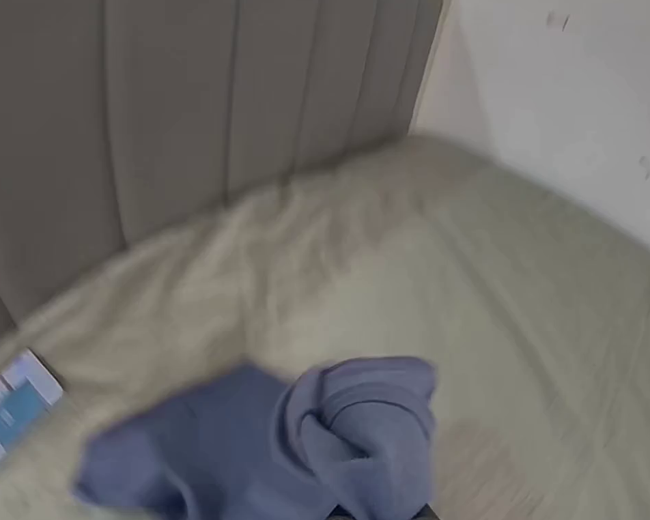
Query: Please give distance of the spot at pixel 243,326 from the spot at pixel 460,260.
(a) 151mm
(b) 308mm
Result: b
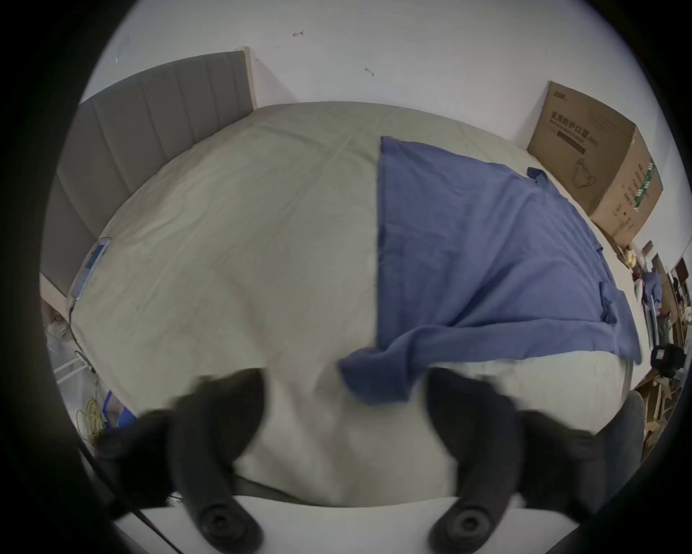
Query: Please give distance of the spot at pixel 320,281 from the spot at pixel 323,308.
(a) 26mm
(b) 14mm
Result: a
